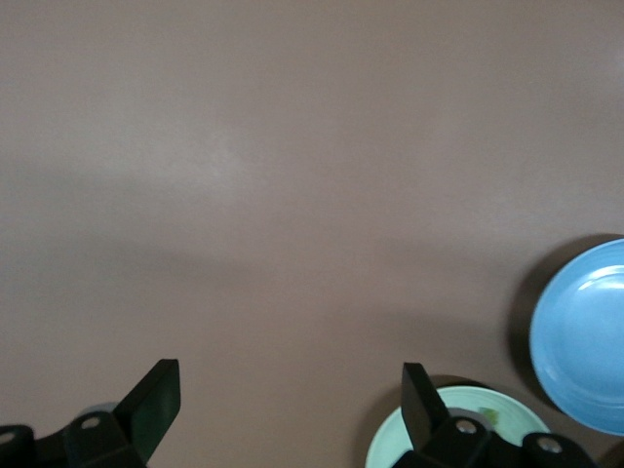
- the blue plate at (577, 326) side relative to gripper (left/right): Right
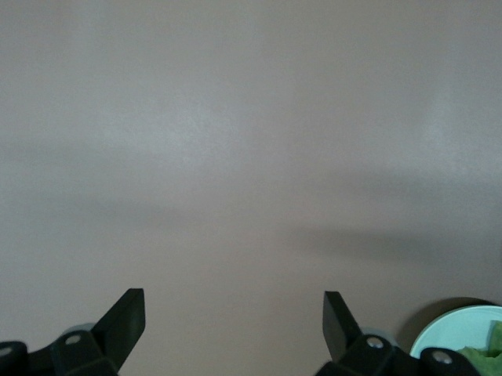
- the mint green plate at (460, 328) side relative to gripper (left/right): Right
